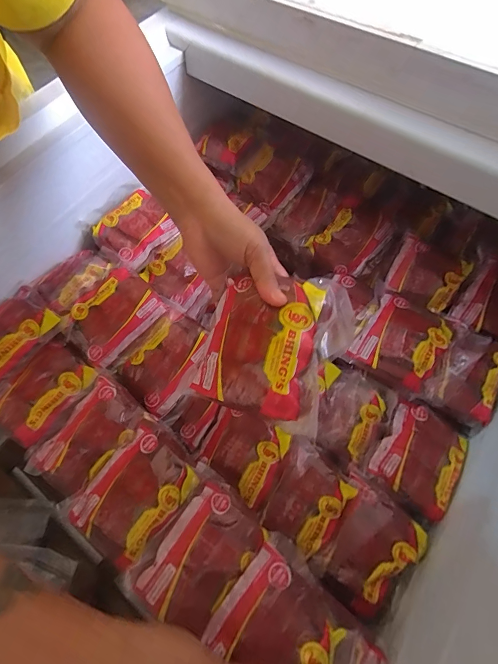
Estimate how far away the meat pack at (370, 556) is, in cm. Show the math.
Endpoints: (396, 503), (333, 594)
Actual span ≈ 12.8 cm
Apparent span = sqrt((396 - 333)^2 + (594 - 503)^2) = 111 px
Focal length ≈ 340 px
Distance = focal length * actual span / apparent span = 340 * 12.8 / 111 = 39.2 cm
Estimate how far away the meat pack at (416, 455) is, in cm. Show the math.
Endpoints: (442, 418), (398, 501)
Actual span ≈ 11.8 cm
Apparent span = sqrt((442 - 398)^2 + (501 - 418)^2) = 94 px
Distance = focal length * actual span / apparent span = 340 * 11.8 / 94 = 42.7 cm
